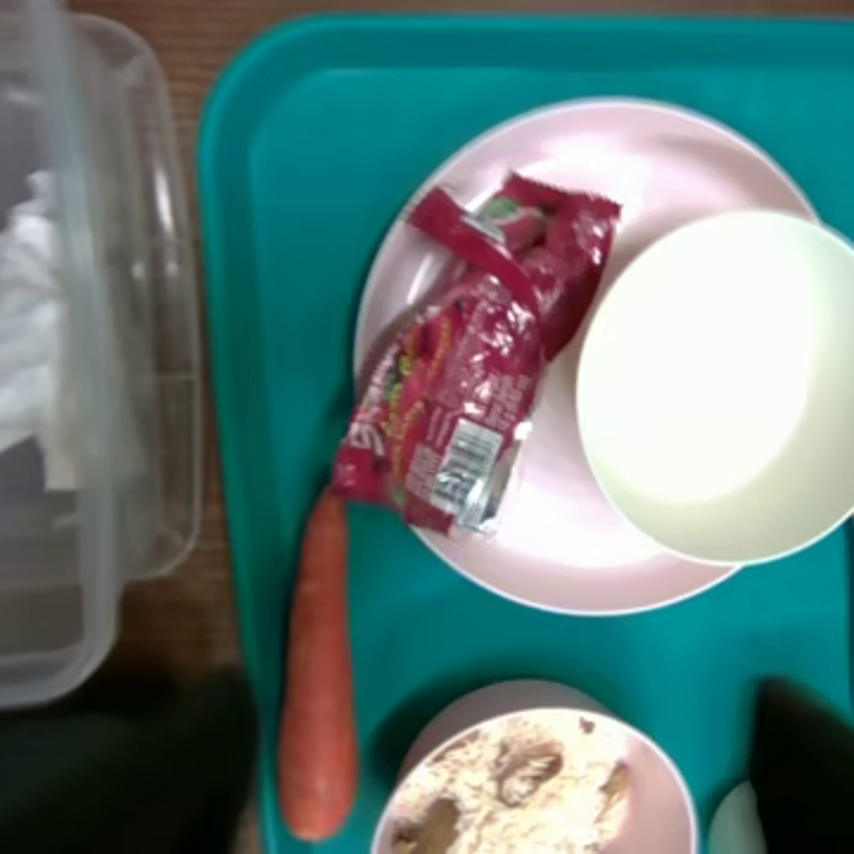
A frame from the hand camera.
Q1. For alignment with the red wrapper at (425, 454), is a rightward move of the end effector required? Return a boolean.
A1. false

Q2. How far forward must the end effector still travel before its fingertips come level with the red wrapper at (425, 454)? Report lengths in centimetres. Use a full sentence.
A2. The axial distance from the jaws to the red wrapper at (425, 454) is 16.5 centimetres.

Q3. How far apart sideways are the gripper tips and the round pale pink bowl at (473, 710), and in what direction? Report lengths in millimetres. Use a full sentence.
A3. The lateral move that lines the hand up with the round pale pink bowl at (473, 710) is 11 millimetres left.

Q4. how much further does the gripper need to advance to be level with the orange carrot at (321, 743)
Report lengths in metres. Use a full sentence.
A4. The along-axis distance from the fingertips to the orange carrot at (321, 743) works out to 0.128 metres.

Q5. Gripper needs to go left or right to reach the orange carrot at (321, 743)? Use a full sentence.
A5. Relative to my fingers, the orange carrot at (321, 743) is on my left.

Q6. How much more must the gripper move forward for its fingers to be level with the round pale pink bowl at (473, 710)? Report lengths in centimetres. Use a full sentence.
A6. The fingertips would come level with the round pale pink bowl at (473, 710) after a forward move of 14.1 centimetres.

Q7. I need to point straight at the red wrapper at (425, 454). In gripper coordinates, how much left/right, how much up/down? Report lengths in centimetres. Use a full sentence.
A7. In the end effector's frame, pointing the fingers straight at the red wrapper at (425, 454) calls for a shift of 2.7 centimetres left and 5.3 centimetres down.

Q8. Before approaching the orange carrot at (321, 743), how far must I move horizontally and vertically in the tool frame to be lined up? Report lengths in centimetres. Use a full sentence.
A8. The sideways and vertical offset from the gripper's axis to the orange carrot at (321, 743) is 6.6 centimetres left and 15.2 centimetres down.

